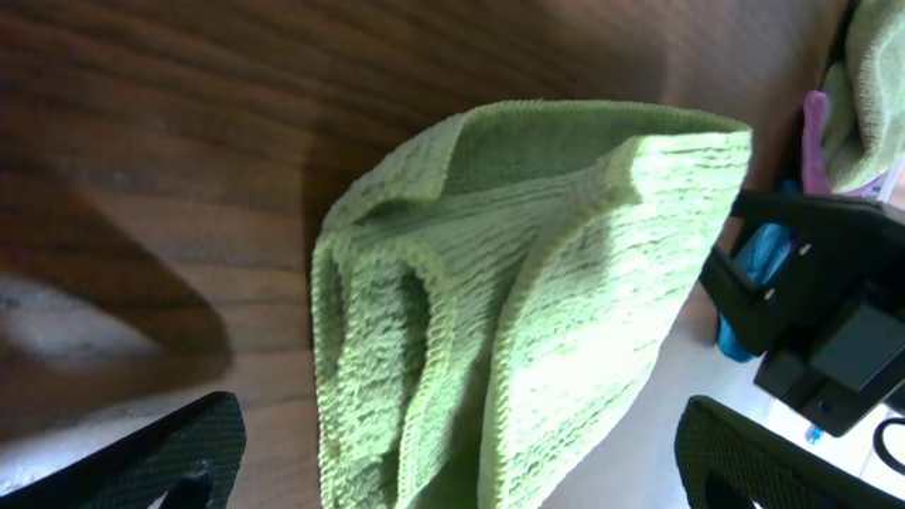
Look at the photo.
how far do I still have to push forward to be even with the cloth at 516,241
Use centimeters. ~2.1 centimeters
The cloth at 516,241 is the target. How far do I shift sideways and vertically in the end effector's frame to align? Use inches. Right 0.6 inches; up 1.2 inches
